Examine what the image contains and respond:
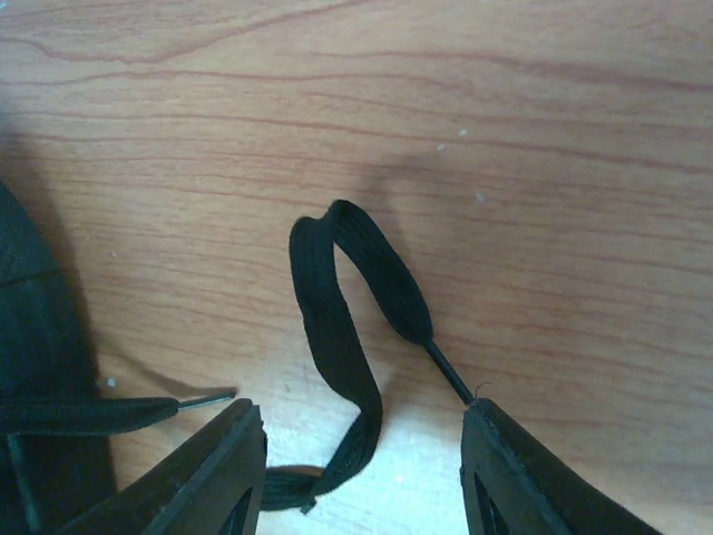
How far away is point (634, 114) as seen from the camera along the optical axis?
0.098 meters

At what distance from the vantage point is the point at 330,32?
12.0cm

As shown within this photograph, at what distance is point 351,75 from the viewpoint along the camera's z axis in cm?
11.9

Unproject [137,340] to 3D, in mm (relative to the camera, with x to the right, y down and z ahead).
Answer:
(-74, 25, 146)

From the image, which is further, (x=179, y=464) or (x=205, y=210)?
(x=205, y=210)

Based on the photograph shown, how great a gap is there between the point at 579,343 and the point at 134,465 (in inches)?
5.77

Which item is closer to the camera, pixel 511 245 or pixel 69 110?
pixel 511 245

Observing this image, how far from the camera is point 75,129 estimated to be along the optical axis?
15.1 centimetres

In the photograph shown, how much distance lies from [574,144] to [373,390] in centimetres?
8.0

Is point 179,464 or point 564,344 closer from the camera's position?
point 179,464

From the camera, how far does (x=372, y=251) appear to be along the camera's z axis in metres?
0.115

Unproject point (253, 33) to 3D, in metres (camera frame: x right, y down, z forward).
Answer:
(-0.031, -0.069, 0.128)

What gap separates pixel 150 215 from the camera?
14.2cm

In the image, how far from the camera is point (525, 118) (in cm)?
10.5

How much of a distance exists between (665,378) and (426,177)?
73 mm

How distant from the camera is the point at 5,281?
133 millimetres

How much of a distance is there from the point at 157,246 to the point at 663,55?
0.146 metres

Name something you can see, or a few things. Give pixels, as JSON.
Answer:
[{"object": "loose lace", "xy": [354, 390]}]
